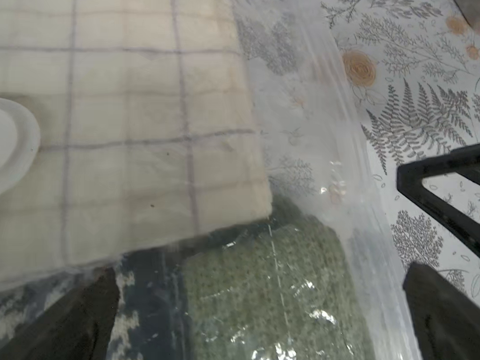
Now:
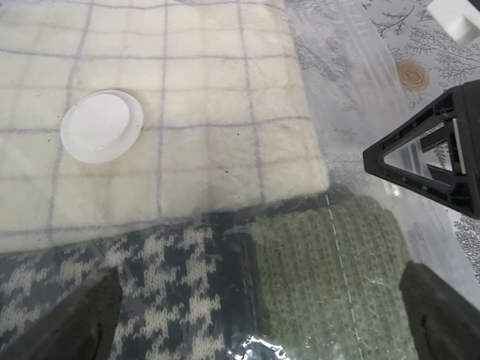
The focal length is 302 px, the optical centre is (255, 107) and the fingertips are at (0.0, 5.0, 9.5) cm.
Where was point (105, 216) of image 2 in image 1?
out of view
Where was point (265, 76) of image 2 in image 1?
[203, 78]
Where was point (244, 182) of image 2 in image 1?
[174, 215]
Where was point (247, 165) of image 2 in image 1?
[178, 193]
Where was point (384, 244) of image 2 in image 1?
[326, 273]
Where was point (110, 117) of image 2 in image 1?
out of view
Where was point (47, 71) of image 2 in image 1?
out of view
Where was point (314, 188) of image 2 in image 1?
[255, 216]
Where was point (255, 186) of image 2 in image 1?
[188, 218]
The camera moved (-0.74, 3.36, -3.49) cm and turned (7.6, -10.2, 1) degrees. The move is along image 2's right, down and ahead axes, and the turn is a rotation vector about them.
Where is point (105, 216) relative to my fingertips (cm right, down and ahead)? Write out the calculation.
Match in image 1: out of view, so can't triangulate
Estimated depth ≈ 19.4 cm
Right of the camera ≈ -9.7 cm
Down from the camera ≈ 6.6 cm
From the fingertips = (right, down, depth) - fingertips = (-9.7, 6.6, 19.4) - (0.0, 5.0, 9.5) = (-9.7, 1.6, 9.9) cm
Would closing now pinch that exact spot? no
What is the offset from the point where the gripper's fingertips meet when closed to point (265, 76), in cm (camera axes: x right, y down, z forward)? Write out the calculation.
Match in image 1: (203, 78)
Lens distortion: small
Corrected for the turn = (203, 78) rotated by (-7.6, 10.2, -1) degrees = (257, 119)
Disparity in y = 119 - 76 = 43 px
Pixels from centre = 119 - 107 = 12 px
Depth = (focal length × move down - pixels from centre × move ahead) / disparity = (302 × 3.36 - 12 × (-3.49)) / 43 = (1014.72 - (-41.88)) / 43 = 1056.6 / 43 = 24.6 cm
Right of the camera ≈ 0.8 cm
Down from the camera ≈ -2.3 cm
From the fingertips = (right, down, depth) - fingertips = (0.8, -2.3, 24.6) - (0.0, 5.0, 9.5) = (0.8, -7.3, 15.1) cm
Would closing now pinch that exact spot? no
